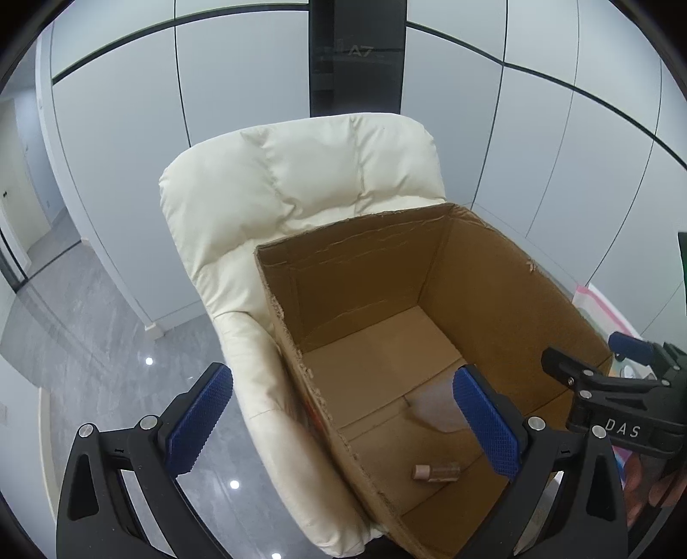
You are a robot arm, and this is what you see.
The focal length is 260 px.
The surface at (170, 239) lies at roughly 71 centimeters from the camera.
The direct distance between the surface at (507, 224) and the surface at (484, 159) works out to 42 centimeters.
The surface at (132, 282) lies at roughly 70 centimeters from the camera.
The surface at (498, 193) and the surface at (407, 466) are 157 centimeters apart.
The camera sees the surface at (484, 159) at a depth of 128 centimeters.
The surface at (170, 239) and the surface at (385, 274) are 71 centimeters apart.
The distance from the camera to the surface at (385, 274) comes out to 38 centimeters.
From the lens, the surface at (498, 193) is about 131 centimeters away.
